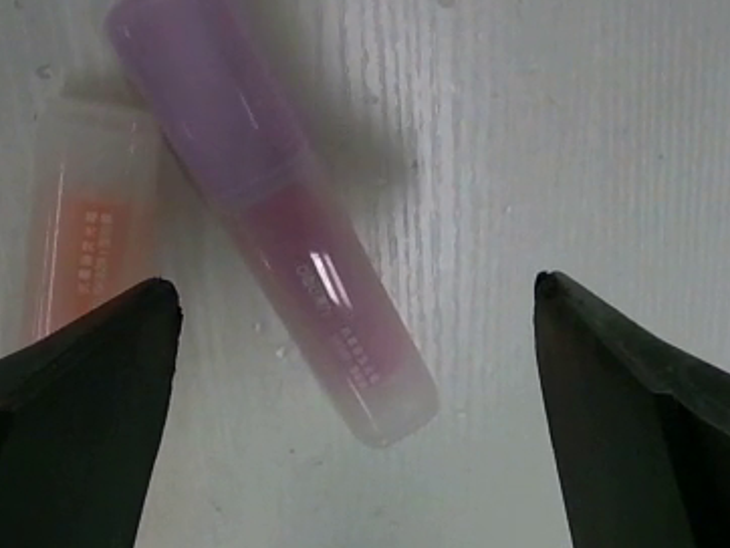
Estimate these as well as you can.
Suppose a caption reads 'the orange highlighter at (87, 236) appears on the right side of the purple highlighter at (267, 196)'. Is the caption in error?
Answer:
Yes.
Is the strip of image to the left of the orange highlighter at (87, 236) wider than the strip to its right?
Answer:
No.
